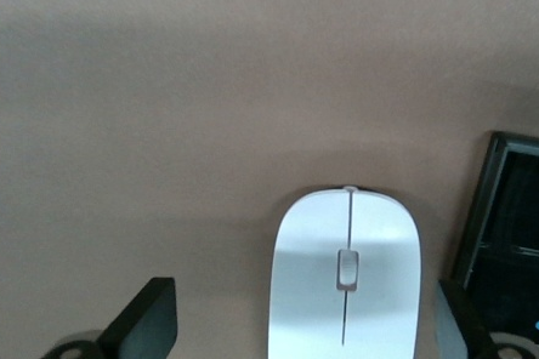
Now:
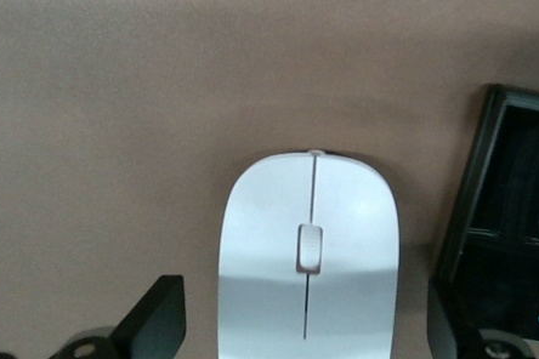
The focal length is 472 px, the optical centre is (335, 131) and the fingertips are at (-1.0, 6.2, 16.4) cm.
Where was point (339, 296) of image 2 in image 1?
[371, 309]
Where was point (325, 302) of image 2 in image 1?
[360, 314]
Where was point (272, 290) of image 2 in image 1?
[315, 305]
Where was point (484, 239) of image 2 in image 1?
[491, 257]
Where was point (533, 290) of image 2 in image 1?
[531, 301]
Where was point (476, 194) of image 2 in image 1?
[484, 222]
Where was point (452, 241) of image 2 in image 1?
[462, 261]
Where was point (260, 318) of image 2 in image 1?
[305, 329]
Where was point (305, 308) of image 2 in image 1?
[344, 319]
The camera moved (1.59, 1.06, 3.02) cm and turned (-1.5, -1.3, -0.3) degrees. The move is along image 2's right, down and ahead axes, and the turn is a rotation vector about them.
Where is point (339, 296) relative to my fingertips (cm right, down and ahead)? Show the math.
Same point in image 1: (371, 309)
Lens distortion: small
Corrected for the turn = (371, 309) rotated by (1.5, 1.3, 0.3) degrees = (381, 296)
Disparity in x = 381 − 339 = 42 px
Pixels from centre = 381 − 335 = 46 px
Depth = (focal length × move right − pixels from centre × move ahead) ÷ disparity = (472 × 1.59 − 46 × 3.02) ÷ 42 = (750.48 − 138.92) ÷ 42 = 611.56 ÷ 42 = 14.6 cm
Right of the camera = (x − centre x) × depth ÷ focal length = (339 − 335) × 14.6 ÷ 472 = 0.1 cm
Down from the camera = (y − centre y) × depth ÷ focal length = (296 − 131) × 14.6 ÷ 472 = 5.1 cm
Offset = (right, down, depth) − fingertips = (0.1, 5.1, 14.6) − (-1.0, 6.2, 16.4) = (1.1, -1.1, -1.8) cm
Between the fingers? maybe
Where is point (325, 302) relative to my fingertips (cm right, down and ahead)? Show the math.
Same point in image 1: (360, 314)
Lens distortion: small
Corrected for the turn = (360, 314) rotated by (1.5, 1.3, 0.3) degrees = (370, 300)
Disparity in x = 370 − 325 = 45 px
Pixels from centre = 370 − 335 = 35 px
Depth = (focal length × move right − pixels from centre × move ahead) ÷ disparity = (472 × 1.59 − 35 × 3.02) ÷ 45 = (750.48 − 105.7) ÷ 45 = 644.78 ÷ 45 = 14.3 cm
Right of the camera = (x − centre x) × depth ÷ focal length = (325 − 335) × 14.3 ÷ 472 = -0.3 cm
Down from the camera = (y − centre y) × depth ÷ focal length = (302 − 131) × 14.3 ÷ 472 = 5.2 cm
Offset = (right, down, depth) − fingertips = (-0.3, 5.2, 14.3) − (-1.0, 6.2, 16.4) = (0.7, -1.0, -2.1) cm
Between the fingers? maybe
